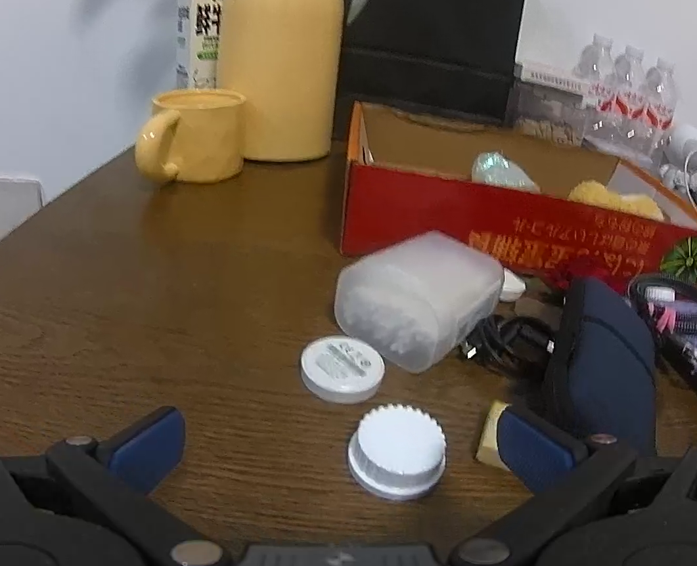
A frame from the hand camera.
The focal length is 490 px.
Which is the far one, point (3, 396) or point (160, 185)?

point (160, 185)

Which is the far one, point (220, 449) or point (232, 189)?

point (232, 189)

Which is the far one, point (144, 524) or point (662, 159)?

point (662, 159)

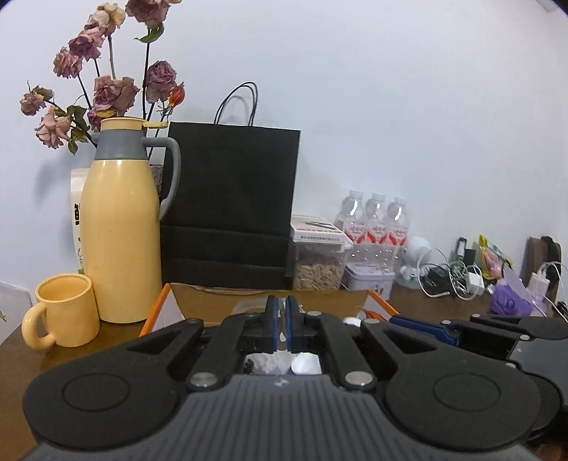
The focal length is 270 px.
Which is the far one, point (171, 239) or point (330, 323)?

point (171, 239)

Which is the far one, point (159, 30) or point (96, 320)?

point (96, 320)

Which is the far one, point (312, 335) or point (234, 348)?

point (312, 335)

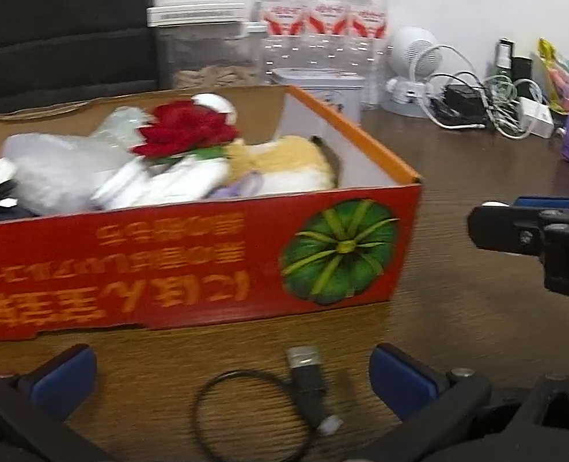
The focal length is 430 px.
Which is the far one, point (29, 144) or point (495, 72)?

point (495, 72)

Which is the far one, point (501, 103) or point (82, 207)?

point (501, 103)

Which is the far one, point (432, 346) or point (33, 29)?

point (33, 29)

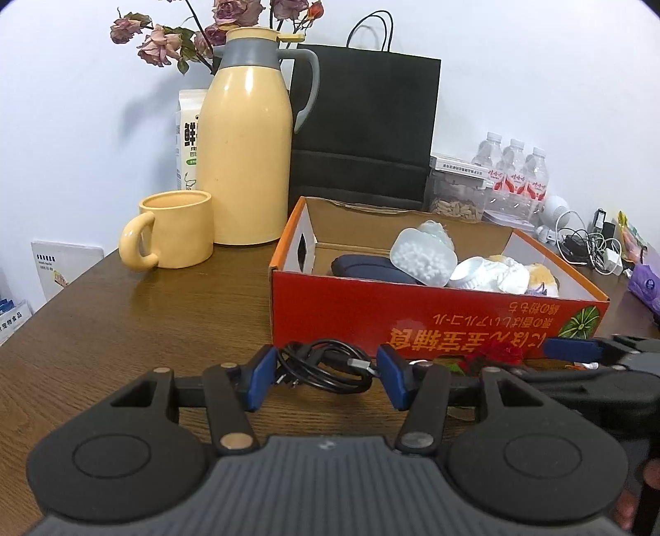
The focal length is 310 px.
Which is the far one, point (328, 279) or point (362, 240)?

point (362, 240)

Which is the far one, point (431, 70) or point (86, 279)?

point (431, 70)

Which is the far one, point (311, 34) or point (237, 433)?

point (311, 34)

